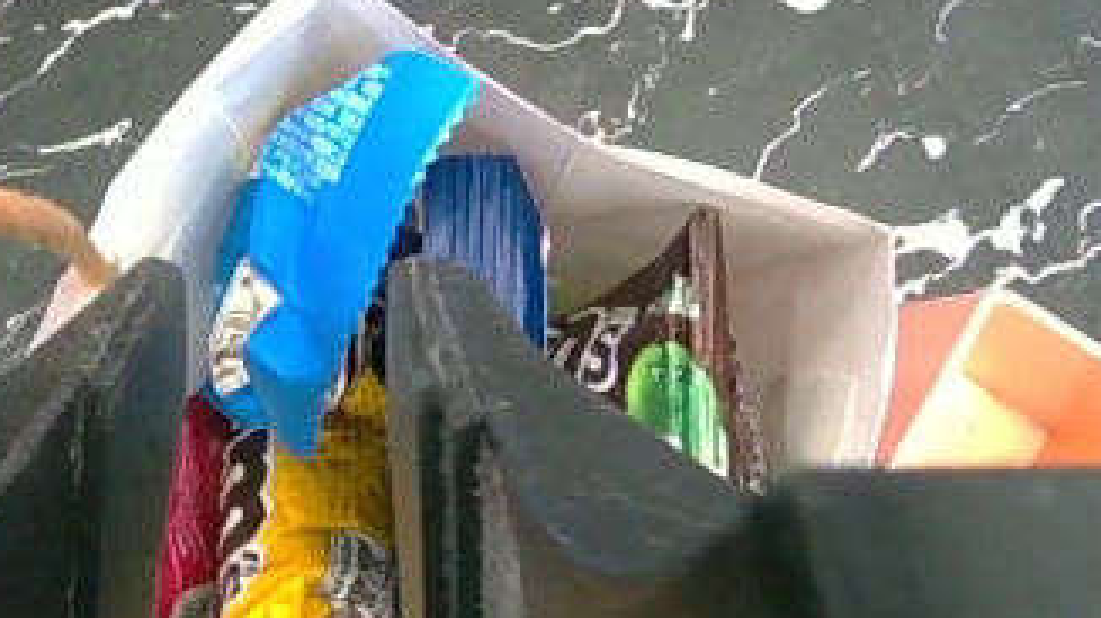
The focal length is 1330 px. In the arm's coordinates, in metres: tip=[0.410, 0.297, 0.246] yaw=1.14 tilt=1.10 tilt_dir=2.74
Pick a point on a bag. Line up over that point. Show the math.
Bag: at (812, 285)
Spot straight below the gripper: (310, 306)
Offset right in the image ≈ 0.070 m
Offset up in the image ≈ 0.003 m
Image right, in the arm's axes = (cos(yaw), sin(yaw)) = (cos(1.14), sin(1.14)) = (0.418, 0.909)
Image up, in the arm's axes = (-sin(yaw), cos(yaw)) = (-0.909, 0.418)
Move = offset right × image right + offset up × image up = 0.070 × (0.418, 0.909) + 0.003 × (-0.909, 0.418) = (0.027, 0.065) m
Goal = tip + move = (0.410, 0.297) + (0.027, 0.065) = (0.437, 0.362) m
Distance to move = √(0.027² + 0.065²) = 0.070 m
Lined up before moving (within 0.02 m)? 0.070 ≥ 0.02, so no
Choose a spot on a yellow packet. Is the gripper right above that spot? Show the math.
Yellow packet: at (309, 525)
Spot straight below the gripper: (310, 306)
Offset right in the image ≈ -0.005 m
Offset up in the image ≈ -0.034 m
Image right, in the arm's axes = (cos(yaw), sin(yaw)) = (cos(1.14), sin(1.14)) = (0.418, 0.909)
Image up, in the arm's axes = (-sin(yaw), cos(yaw)) = (-0.909, 0.418)
Move = offset right × image right + offset up × image up = -0.005 × (0.418, 0.909) + (-0.034) × (-0.909, 0.418) = (0.029, -0.019) m
Goal = tip + move = (0.410, 0.297) + (0.029, -0.019) = (0.439, 0.278) m
Distance to move = √(0.029² + (-0.019)²) = 0.035 m
Lined up (within 0.02 m)? 0.035 ≥ 0.02, so no
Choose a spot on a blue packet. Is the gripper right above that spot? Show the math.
Blue packet: at (302, 254)
Spot straight below the gripper: (310, 306)
Offset right in the image ≈ -0.001 m
Offset up in the image ≈ 0.007 m
Image right, in the arm's axes = (cos(yaw), sin(yaw)) = (cos(1.14), sin(1.14)) = (0.418, 0.909)
Image up, in the arm's axes = (-sin(yaw), cos(yaw)) = (-0.909, 0.418)
Move = offset right × image right + offset up × image up = -0.001 × (0.418, 0.909) + 0.007 × (-0.909, 0.418) = (-0.007, 0.002) m
Goal = tip + move = (0.410, 0.297) + (-0.007, 0.002) = (0.403, 0.299) m
Distance to move = √((-0.007)² + 0.002²) = 0.007 m
Lined up (within 0.02 m)? 0.007 < 0.02, so yes
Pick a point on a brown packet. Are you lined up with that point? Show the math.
Brown packet: at (646, 346)
Spot straight below the gripper: (310, 306)
Offset right in the image ≈ 0.049 m
Offset up in the image ≈ -0.005 m
Image right, in the arm's axes = (cos(yaw), sin(yaw)) = (cos(1.14), sin(1.14)) = (0.418, 0.909)
Image up, in the arm's axes = (-sin(yaw), cos(yaw)) = (-0.909, 0.418)
Move = offset right × image right + offset up × image up = 0.049 × (0.418, 0.909) + (-0.005) × (-0.909, 0.418) = (0.025, 0.042) m
Goal = tip + move = (0.410, 0.297) + (0.025, 0.042) = (0.435, 0.339) m
Distance to move = √(0.025² + 0.042²) = 0.049 m
Lined up (within 0.02 m)? 0.049 ≥ 0.02, so no
